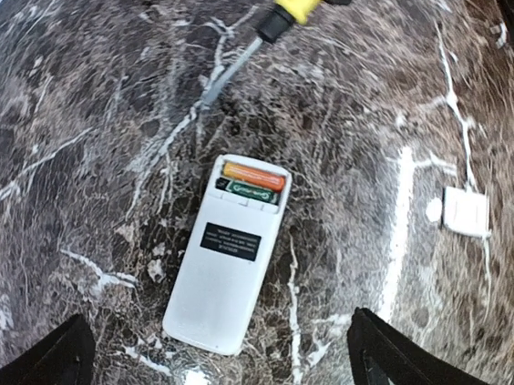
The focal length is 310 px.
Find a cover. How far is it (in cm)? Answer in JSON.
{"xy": [466, 212], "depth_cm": 19.3}
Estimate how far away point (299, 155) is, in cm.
22.7
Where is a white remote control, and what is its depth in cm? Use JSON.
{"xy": [224, 262], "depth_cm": 19.3}
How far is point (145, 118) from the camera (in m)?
0.252
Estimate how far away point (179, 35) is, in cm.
27.6
